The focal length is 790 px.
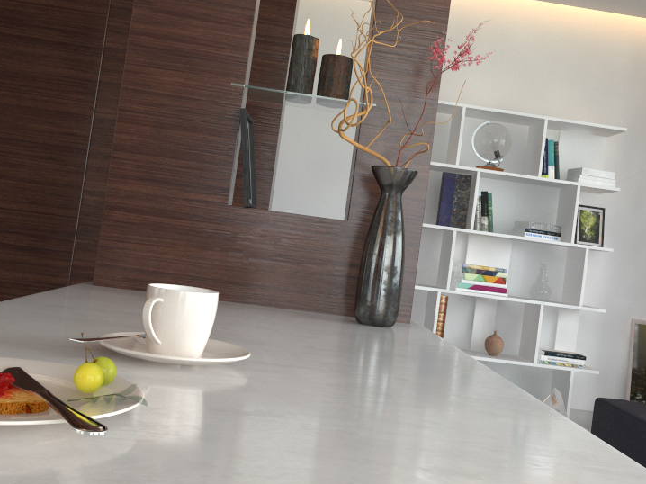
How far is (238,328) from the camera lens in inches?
53.3

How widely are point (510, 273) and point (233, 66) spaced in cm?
338

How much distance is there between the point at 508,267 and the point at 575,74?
1.29m

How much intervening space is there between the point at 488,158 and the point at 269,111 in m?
1.95

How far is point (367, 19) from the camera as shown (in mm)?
4811

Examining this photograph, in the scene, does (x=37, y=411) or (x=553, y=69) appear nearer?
(x=37, y=411)

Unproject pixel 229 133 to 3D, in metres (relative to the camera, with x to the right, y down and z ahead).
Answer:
(-0.21, -0.25, 1.83)

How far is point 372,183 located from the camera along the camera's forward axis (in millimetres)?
1845

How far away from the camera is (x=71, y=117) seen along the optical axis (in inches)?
120

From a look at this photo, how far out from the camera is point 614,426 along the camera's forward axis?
2.66m

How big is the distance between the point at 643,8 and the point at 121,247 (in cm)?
392

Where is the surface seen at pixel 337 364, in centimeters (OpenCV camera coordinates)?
(2, 17, 109)

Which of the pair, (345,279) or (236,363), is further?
(345,279)

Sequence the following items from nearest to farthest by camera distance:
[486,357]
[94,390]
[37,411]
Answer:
[37,411] → [94,390] → [486,357]

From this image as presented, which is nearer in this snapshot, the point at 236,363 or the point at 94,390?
the point at 94,390

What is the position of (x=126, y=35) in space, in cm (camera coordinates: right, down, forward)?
(-75, -79, 305)

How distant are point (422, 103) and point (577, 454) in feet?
4.06

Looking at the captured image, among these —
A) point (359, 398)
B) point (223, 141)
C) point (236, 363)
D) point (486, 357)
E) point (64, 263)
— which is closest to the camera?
point (359, 398)

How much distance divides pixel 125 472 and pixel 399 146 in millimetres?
1271

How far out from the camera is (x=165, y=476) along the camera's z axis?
53 cm

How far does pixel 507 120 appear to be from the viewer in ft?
15.6

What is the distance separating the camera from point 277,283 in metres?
1.84

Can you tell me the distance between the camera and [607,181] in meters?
4.64
